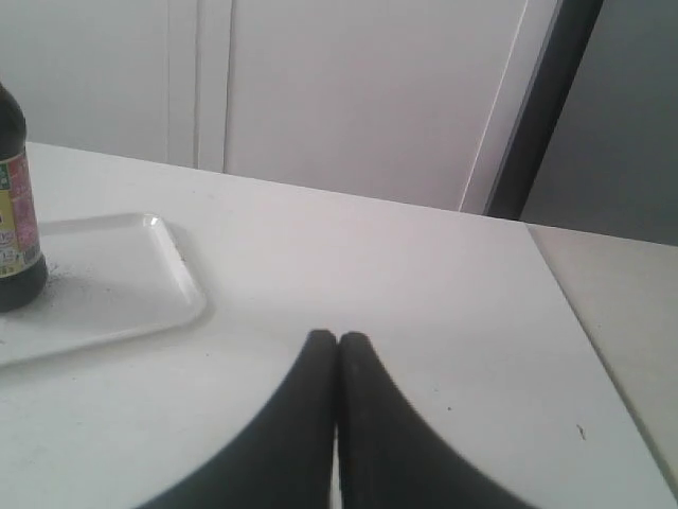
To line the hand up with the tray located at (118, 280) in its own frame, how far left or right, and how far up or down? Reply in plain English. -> Aligning the claw with the tray located at (118, 280) in the gripper frame takes 20.0 cm left and 14.1 cm down.
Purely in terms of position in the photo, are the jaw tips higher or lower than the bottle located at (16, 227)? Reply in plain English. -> The jaw tips are lower in the photo.
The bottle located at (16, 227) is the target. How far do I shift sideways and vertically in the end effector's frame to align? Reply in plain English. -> Aligning the claw with the bottle located at (16, 227) in gripper coordinates takes 24.2 cm left and 6.6 cm down.
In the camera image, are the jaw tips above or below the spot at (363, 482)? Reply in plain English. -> In the camera image, the jaw tips are above the spot at (363, 482).
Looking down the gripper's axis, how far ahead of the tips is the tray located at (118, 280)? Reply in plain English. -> The approach depth from the fingertips to the tray located at (118, 280) is about 34.4 cm.
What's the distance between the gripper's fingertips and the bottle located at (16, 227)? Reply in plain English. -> From the fingertips, the distance to the bottle located at (16, 227) comes to 37.7 cm.
